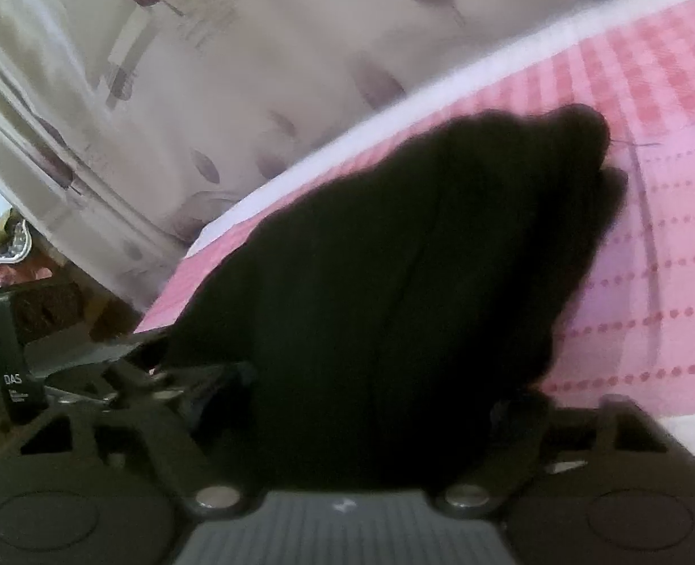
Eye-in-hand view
Okay, the point at <230, 28> versus the point at <112, 84>: which one's closer to the camera?
(A) the point at <230, 28>
(B) the point at <112, 84>
=> (A) the point at <230, 28>
Does the point at <315, 108> fall at a range of less than 27 cm from the camera?
(A) No
(B) Yes
=> (A) No
In this picture, how far from the camera is the point at <544, 90>?
(A) 28 cm
(B) 51 cm
=> (A) 28 cm
What's the distance from my viewpoint to the point at <117, 49>?
(A) 53 cm
(B) 111 cm
(C) 26 cm
=> (A) 53 cm
What's the camera's distance to the point at <685, 45>?
(A) 18 cm
(B) 8 cm
(C) 12 cm
=> (A) 18 cm
